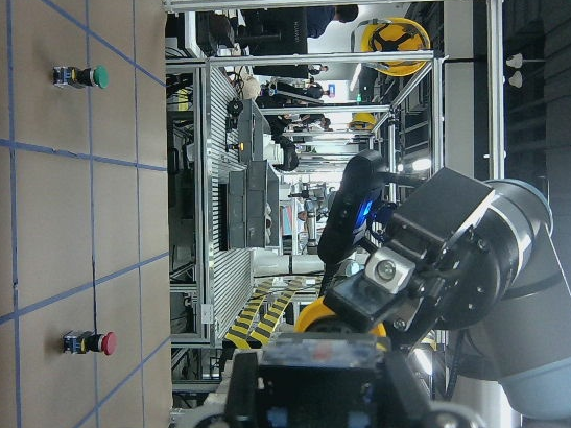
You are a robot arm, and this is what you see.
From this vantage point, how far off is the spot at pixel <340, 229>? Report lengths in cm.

35.0

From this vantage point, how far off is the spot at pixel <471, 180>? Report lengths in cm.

25.3

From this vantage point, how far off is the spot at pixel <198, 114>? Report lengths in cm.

198.1

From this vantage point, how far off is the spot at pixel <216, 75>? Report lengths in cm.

212.7

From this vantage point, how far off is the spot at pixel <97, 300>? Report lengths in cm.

95.0

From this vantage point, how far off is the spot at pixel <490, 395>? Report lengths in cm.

49.8

